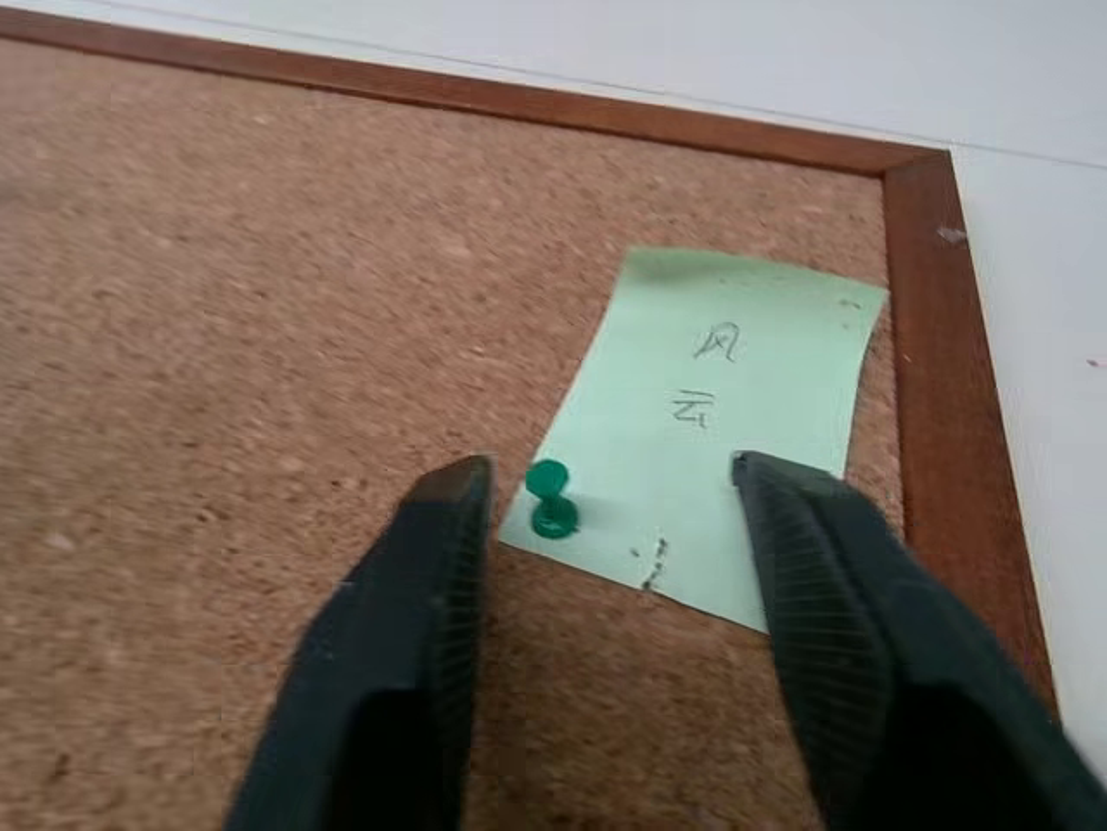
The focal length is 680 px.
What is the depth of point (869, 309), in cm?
14.4
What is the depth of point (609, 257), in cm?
15.4
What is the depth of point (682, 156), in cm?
18.3
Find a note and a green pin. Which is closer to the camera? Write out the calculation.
Note: pixel (720, 354), depth ≈ 13.4 cm
Green pin: pixel (547, 476), depth ≈ 10.1 cm
Compare the depths: 10.1 < 13.4
Answer: green pin
